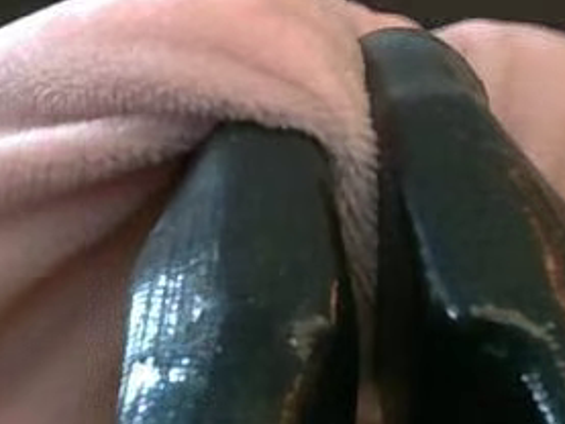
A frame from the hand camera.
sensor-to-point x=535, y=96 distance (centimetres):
9.2
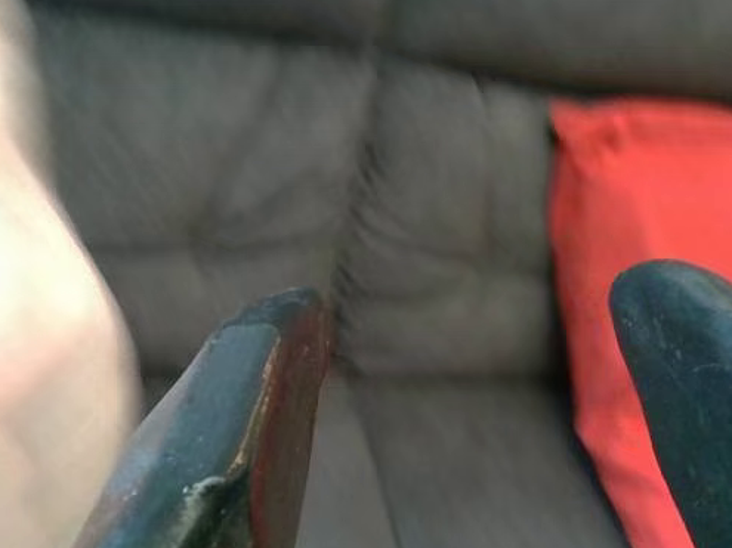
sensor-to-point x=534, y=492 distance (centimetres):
54.0
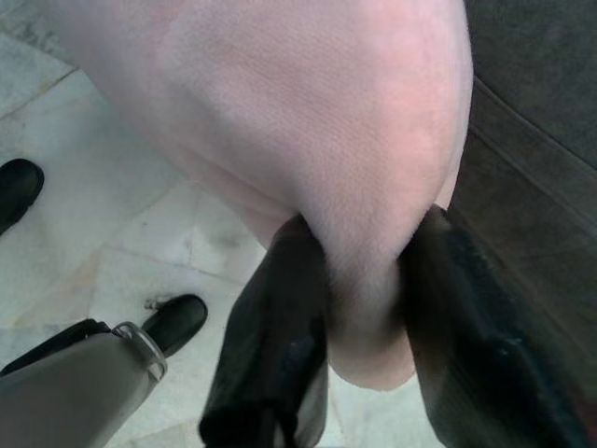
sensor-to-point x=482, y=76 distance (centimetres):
34.6
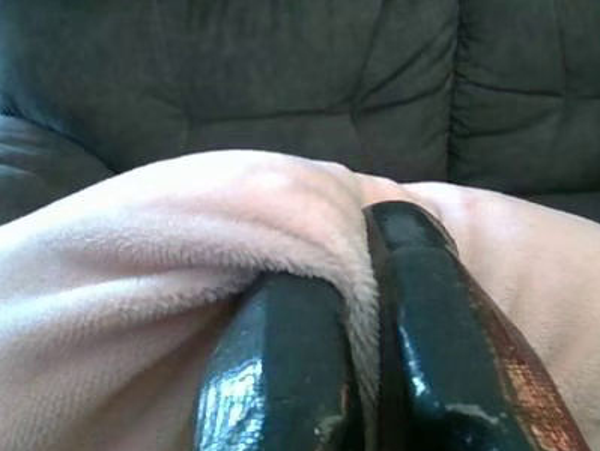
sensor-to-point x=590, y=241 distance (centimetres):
9.6
